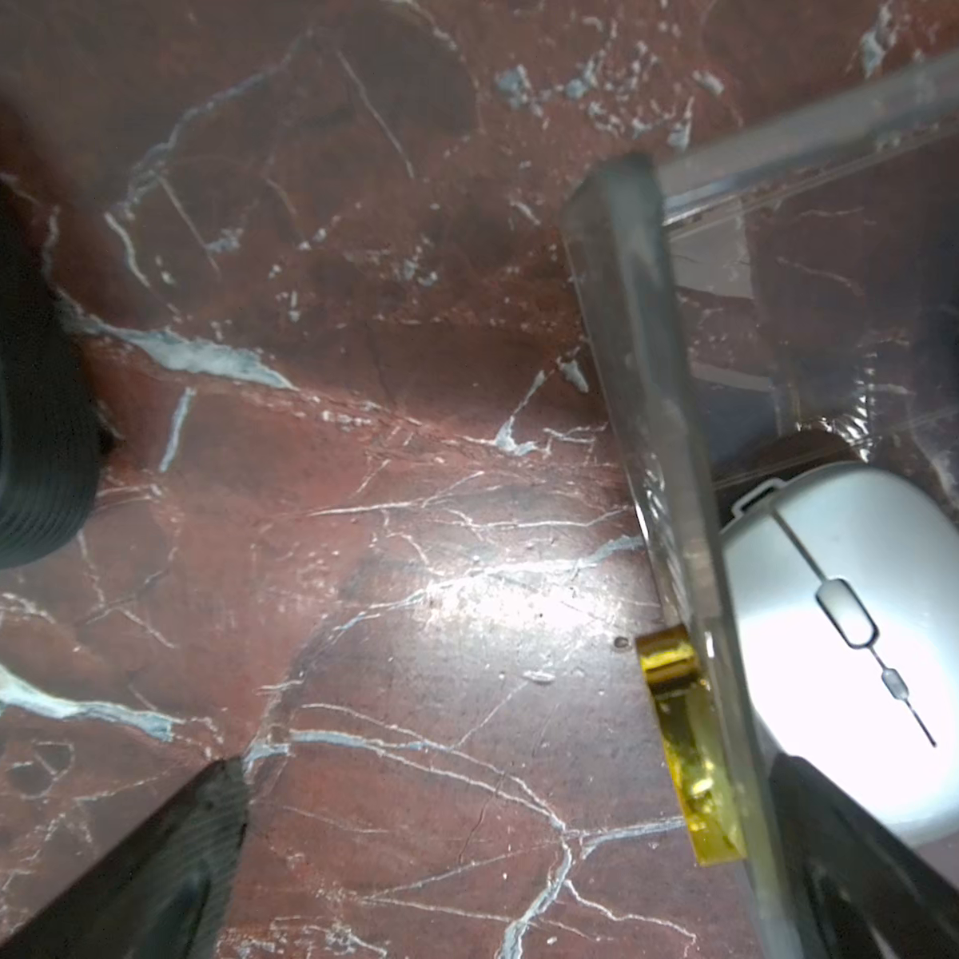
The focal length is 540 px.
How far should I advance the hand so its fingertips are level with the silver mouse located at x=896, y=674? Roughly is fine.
2 cm.

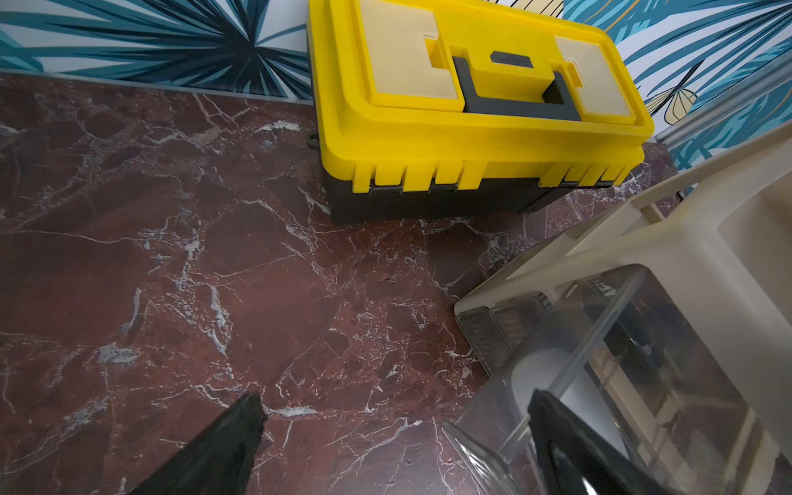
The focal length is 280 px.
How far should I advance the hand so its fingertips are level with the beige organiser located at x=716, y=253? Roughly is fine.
5 cm.

